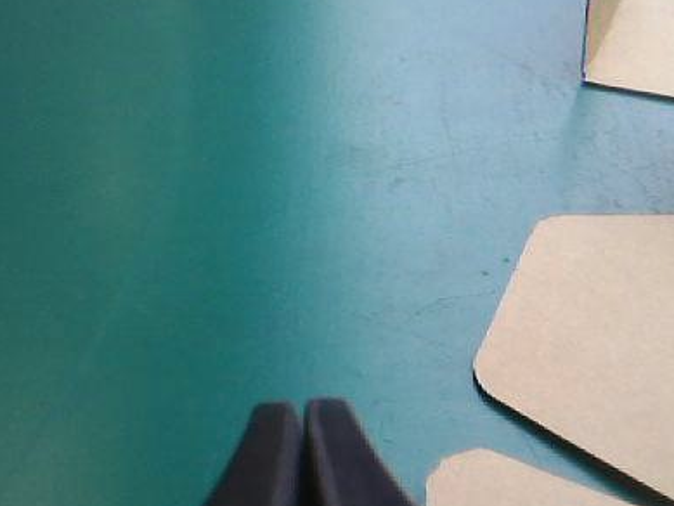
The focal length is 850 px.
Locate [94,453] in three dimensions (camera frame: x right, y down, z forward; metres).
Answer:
(-0.094, 0.078, 0.329)

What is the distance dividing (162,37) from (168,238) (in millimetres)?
214

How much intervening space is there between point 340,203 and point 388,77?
0.130 metres

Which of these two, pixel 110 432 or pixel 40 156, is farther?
pixel 40 156

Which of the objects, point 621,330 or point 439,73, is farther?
point 439,73

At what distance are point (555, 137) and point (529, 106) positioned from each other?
34 mm

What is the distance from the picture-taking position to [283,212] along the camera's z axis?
43.8 centimetres

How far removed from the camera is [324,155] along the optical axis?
0.475 m

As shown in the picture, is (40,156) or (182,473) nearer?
(182,473)

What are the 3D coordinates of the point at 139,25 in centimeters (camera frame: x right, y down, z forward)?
(-13.9, -16.0, 59.5)

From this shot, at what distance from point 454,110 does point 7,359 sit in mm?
286

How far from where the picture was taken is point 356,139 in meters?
0.486

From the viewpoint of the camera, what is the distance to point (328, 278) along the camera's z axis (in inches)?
15.80

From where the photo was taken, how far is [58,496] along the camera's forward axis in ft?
1.034

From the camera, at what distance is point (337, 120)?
0.501 metres

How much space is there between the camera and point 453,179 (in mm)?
457

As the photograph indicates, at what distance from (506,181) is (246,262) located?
0.146 meters

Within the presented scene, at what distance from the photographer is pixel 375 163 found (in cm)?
46.8

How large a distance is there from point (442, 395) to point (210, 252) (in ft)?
0.448

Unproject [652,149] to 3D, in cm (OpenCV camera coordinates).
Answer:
(17.0, -5.6, 47.5)

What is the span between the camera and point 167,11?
61.0 cm
